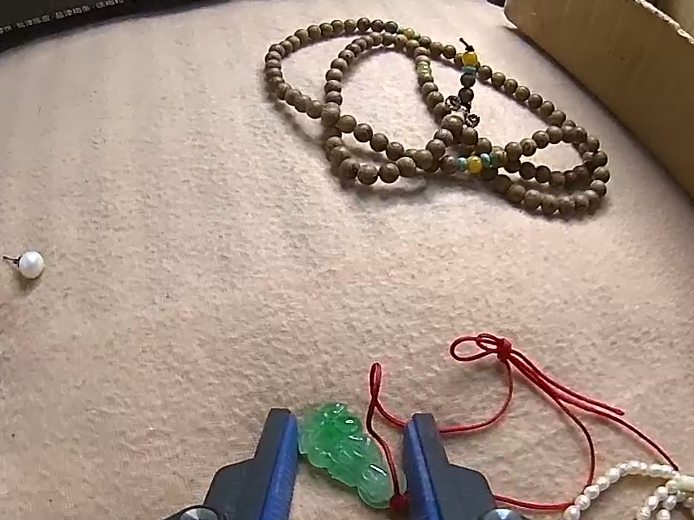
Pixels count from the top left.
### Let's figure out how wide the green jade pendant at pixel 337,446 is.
Maybe 14 millimetres.

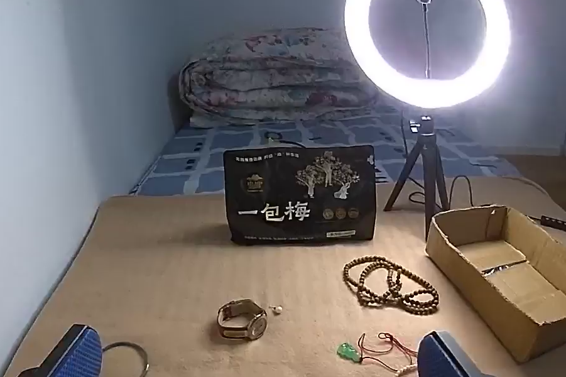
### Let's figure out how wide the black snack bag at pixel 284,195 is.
Maybe 149 millimetres.

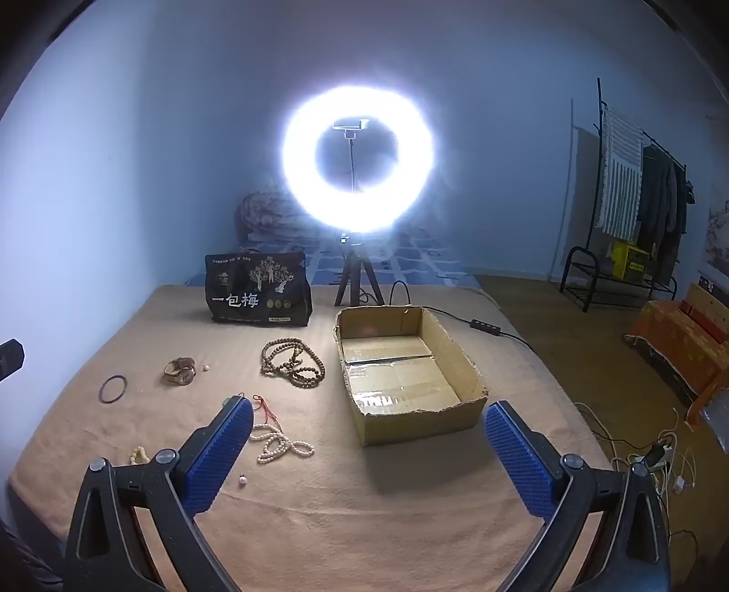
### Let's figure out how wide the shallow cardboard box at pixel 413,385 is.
Maybe 190 millimetres.

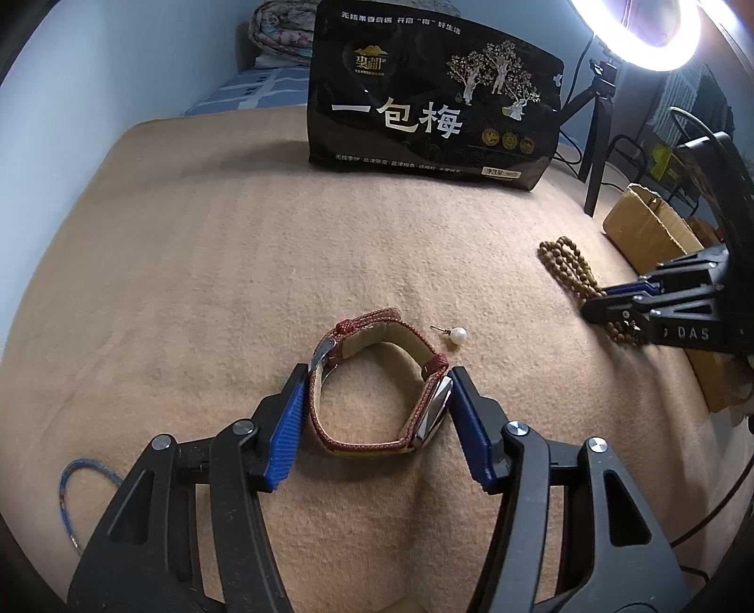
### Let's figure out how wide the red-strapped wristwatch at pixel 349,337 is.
Maybe 54 millimetres.

